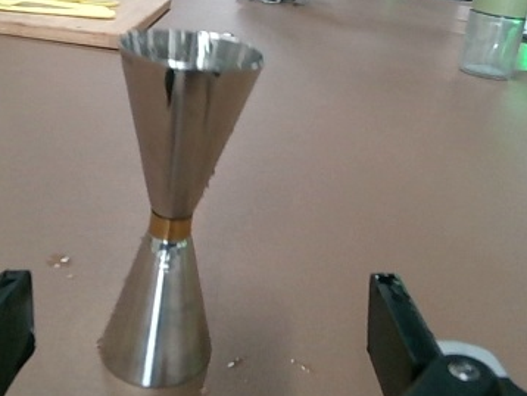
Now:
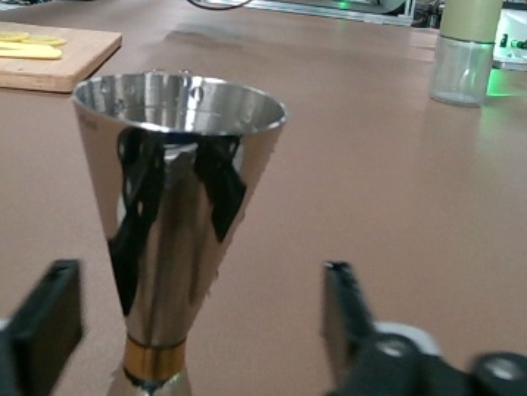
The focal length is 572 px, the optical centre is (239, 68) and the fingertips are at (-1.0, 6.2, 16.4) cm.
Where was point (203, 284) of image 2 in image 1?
[204, 178]
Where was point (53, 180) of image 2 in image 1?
[104, 120]
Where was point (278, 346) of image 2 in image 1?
[283, 255]
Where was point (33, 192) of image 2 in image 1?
[87, 128]
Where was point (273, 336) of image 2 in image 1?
[280, 248]
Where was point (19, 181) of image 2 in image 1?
[77, 120]
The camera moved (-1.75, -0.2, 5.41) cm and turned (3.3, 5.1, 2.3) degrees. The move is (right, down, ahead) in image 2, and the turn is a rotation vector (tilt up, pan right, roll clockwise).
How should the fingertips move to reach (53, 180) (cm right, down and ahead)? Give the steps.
In image 1: (104, 120)
Lens distortion: small
Without the rotation = (104, 120) rotated by (-3.3, -5.1, -2.3) degrees = (51, 162)
Shift in y = 162 - 180 = -18 px
Pixels from centre = 162 - 68 = 94 px
Depth = (focal length * move down - pixels from centre * move ahead) / shift = (572 * (-0.2) - 94 * 5.41) / (-18) = (-114.4 - 508.54) / (-18) = -622.94 / (-18) = 34.6 cm
Right of the camera = (x - centre x) * depth / focal length = (53 - 239) * 34.6 / 572 = -11.3 cm
Down from the camera = (y - centre y) * depth / focal length = (180 - 68) * 34.6 / 572 = 6.8 cm
From the fingertips = (right, down, depth) - fingertips = (-11.3, 6.8, 34.6) - (-1.0, 6.2, 16.4) = (-10.3, 0.6, 18.2) cm
Would the fingertips close on that exact spot? no
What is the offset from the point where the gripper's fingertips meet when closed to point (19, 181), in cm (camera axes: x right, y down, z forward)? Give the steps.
In image 1: (77, 120)
Lens distortion: small
Without the rotation = (77, 120) rotated by (-3.3, -5.1, -2.3) degrees = (22, 163)
Shift in y = 163 - 181 = -18 px
Pixels from centre = 163 - 68 = 95 px
Depth = (focal length * move down - pixels from centre * move ahead) / shift = (572 * (-0.2) - 95 * 5.41) / (-18) = (-114.4 - 513.95) / (-18) = -628.35 / (-18) = 34.9 cm
Right of the camera = (x - centre x) * depth / focal length = (19 - 239) * 34.9 / 572 = -13.4 cm
Down from the camera = (y - centre y) * depth / focal length = (181 - 68) * 34.9 / 572 = 6.9 cm
From the fingertips = (right, down, depth) - fingertips = (-13.4, 6.9, 34.9) - (-1.0, 6.2, 16.4) = (-12.4, 0.7, 18.5) cm
Would the fingertips close on that exact spot? no
